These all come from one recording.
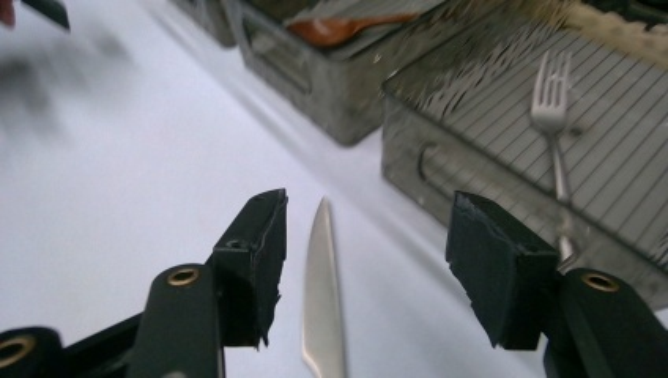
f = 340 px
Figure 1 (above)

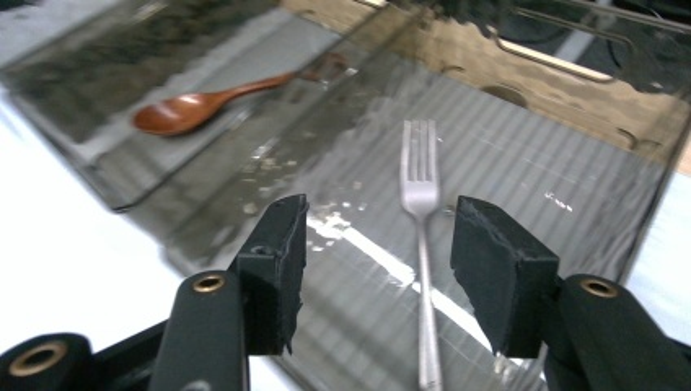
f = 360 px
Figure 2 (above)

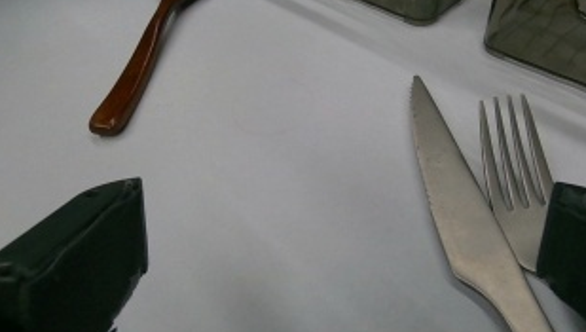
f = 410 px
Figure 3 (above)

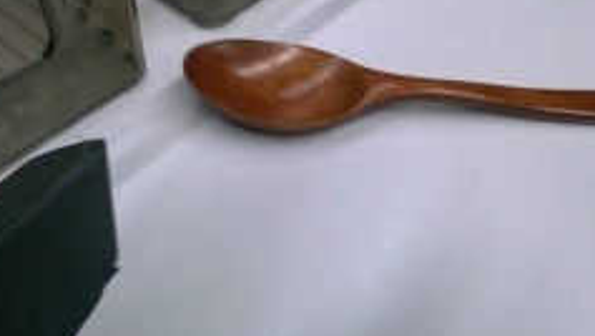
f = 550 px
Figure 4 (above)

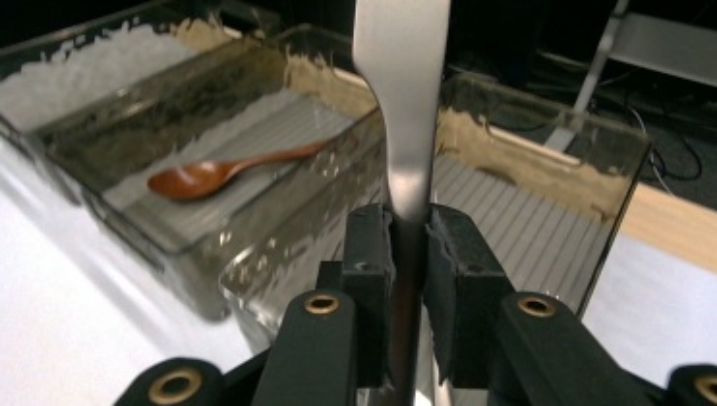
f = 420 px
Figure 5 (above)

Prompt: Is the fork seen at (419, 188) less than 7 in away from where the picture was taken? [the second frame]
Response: Nope

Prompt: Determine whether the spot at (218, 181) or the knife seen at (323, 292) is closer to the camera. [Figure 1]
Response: The knife seen at (323, 292)

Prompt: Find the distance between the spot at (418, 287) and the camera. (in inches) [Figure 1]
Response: 8 in

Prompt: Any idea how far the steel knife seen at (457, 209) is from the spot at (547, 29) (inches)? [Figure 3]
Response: 4 in

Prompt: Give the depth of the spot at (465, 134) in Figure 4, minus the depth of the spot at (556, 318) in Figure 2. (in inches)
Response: 5 in

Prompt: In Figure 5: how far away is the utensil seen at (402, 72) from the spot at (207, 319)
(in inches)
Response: 10 in

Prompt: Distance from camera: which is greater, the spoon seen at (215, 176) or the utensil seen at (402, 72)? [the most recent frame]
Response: The spoon

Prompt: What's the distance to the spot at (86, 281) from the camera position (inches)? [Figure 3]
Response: 3 in

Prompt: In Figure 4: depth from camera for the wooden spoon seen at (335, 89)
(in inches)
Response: 8 in

